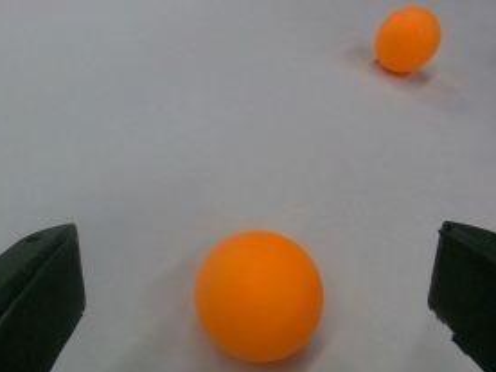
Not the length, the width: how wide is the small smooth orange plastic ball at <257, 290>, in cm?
Maybe 4 cm.
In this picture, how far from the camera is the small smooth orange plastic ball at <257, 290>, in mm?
The small smooth orange plastic ball at <257, 290> sits about 108 mm away.
